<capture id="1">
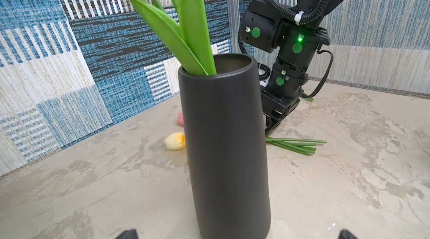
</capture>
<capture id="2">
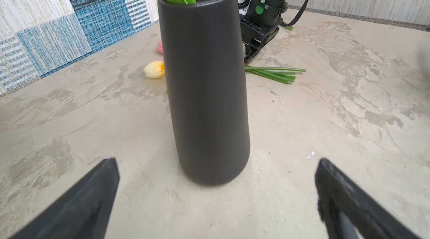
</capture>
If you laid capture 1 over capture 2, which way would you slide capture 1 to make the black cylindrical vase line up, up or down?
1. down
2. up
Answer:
2.
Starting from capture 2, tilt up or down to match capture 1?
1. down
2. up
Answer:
2.
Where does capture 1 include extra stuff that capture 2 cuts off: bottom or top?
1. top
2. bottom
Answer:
1.
